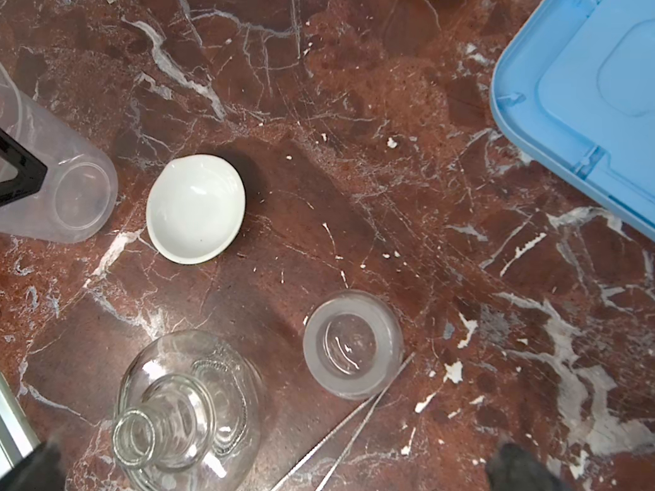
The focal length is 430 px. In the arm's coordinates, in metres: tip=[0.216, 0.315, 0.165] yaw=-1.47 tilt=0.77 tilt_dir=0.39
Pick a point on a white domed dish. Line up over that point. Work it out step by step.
White domed dish: pixel (196, 206)
Spot straight below the gripper: (342, 387)
Offset right in the image ≈ -0.086 m
Offset up in the image ≈ 0.102 m
Image right, in the arm's axes = (cos(yaw), sin(yaw)) = (cos(-1.47), sin(-1.47)) = (0.101, -0.995)
Image up, in the arm's axes = (-sin(yaw), cos(yaw)) = (0.995, 0.101)
Move = offset right * image right + offset up * image up = -0.086 * (0.101, -0.995) + 0.102 * (0.995, 0.101) = (0.093, 0.096) m
Goal = tip + move = (0.216, 0.315) + (0.093, 0.096) = (0.309, 0.411) m
Distance to move = sqrt(0.093^2 + 0.096^2) = 0.134 m
Lined up to begin with (within 0.02 m)? 0.134 >= 0.02, so no
